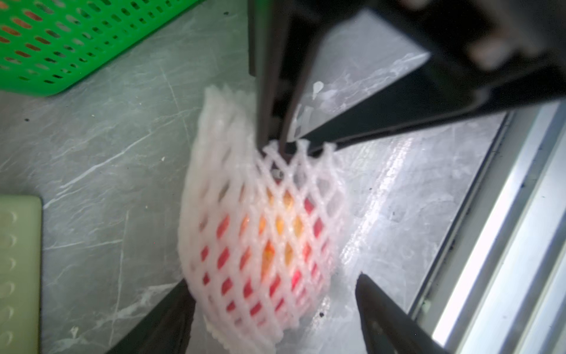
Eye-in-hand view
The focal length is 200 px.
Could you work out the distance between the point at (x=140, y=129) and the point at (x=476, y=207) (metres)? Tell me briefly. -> Measured point to point, the point at (x=140, y=129) and the point at (x=476, y=207) are 0.25 m apart.
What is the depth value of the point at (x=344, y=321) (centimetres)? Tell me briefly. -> Looking through the camera, the point at (x=344, y=321) is about 13 cm away.
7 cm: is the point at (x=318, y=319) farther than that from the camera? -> Yes.
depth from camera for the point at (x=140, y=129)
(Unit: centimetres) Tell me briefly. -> Relative to the camera, the point at (x=140, y=129) sits at a depth of 16 cm.
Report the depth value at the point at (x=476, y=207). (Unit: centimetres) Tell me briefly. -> The point at (x=476, y=207) has a depth from the camera of 13 cm.
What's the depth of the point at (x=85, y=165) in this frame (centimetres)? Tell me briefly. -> Relative to the camera, the point at (x=85, y=165) sits at a depth of 16 cm.
